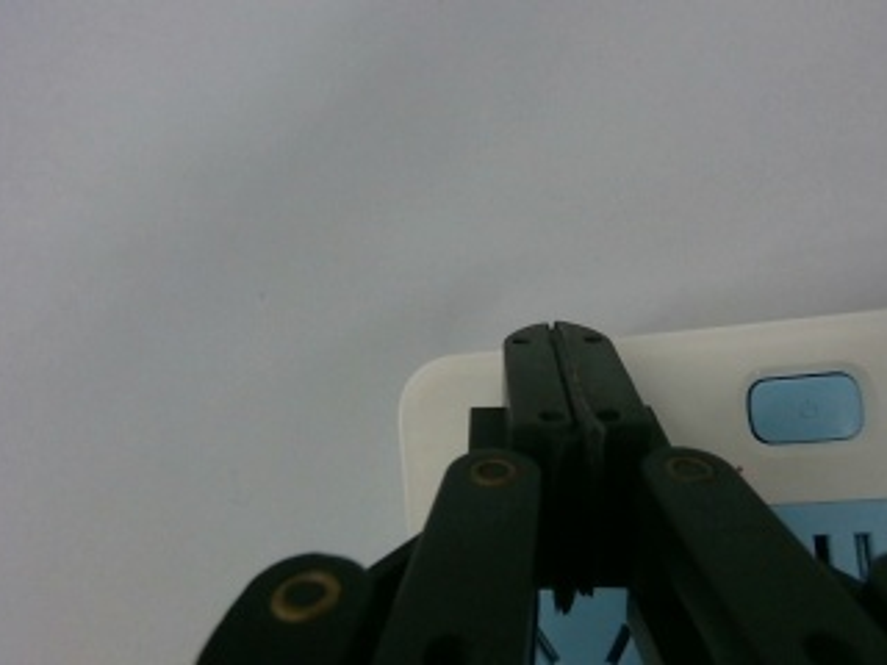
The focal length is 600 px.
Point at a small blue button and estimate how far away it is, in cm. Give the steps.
Location: (805, 408)
Opposite edges: (749, 407), (863, 407)
Size in pixels = 863 - 749 = 114 px
True size ≈ 1.8 cm
Depth = focal length · true size / size in pixels = 600 · 1.8 / 114 = 9.5 cm
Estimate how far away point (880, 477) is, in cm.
10.0
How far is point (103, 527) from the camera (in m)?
0.166
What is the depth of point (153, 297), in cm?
16.6
